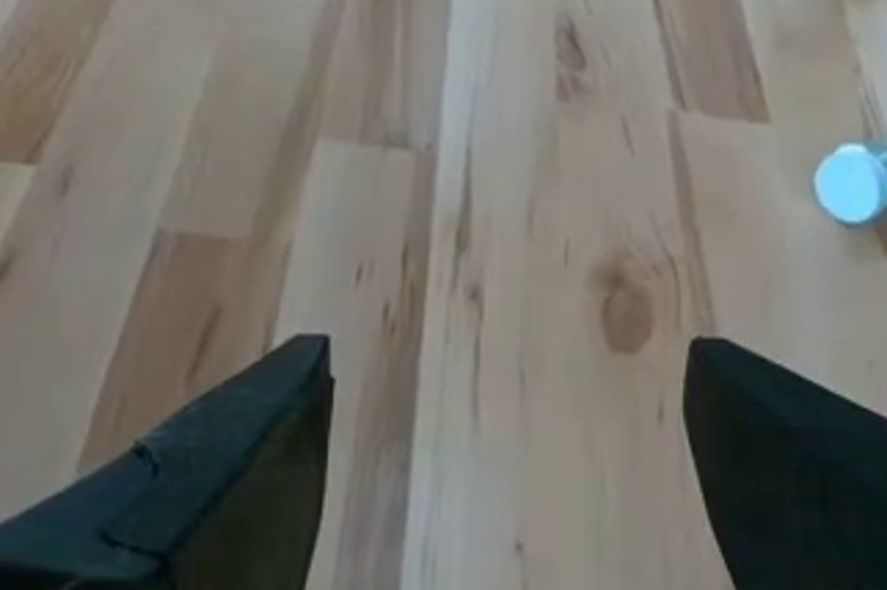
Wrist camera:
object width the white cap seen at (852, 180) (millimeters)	25
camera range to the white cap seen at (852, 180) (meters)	0.32
